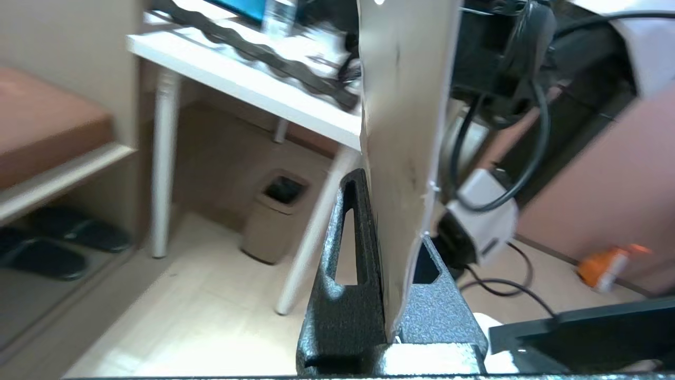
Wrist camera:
* **length estimate for the beige bin near 270,228:** 347mm
* **the beige bin near 270,228 width (real):** 151mm
* **more distant of the beige bin near 270,228 / the brown bench cushion near 55,125:** The beige bin
